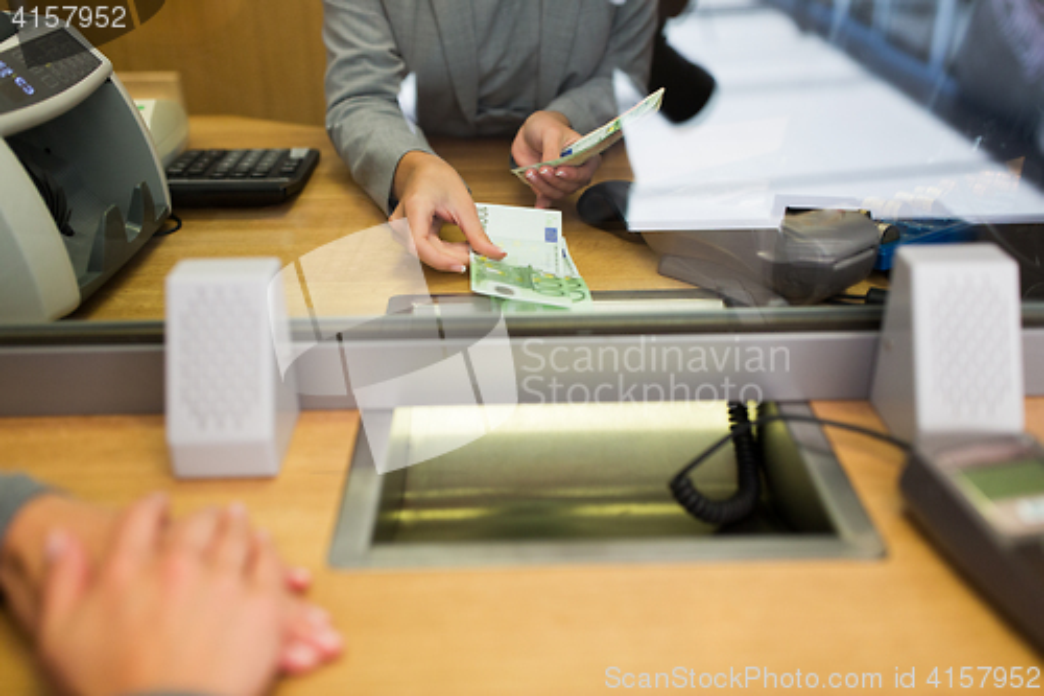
Prompt: Tell me if the stack of banknotes at 527,260 would slide into a 20 centimetres opening without touching the sides.
Response: yes

Prompt: Tell me the actual length of the folded banknotes at 600,136.
Response: 14.6 centimetres

Prompt: For the log: distance between the stack of banknotes at 527,260 and the folded banknotes at 600,136?
Response: 13.3 centimetres

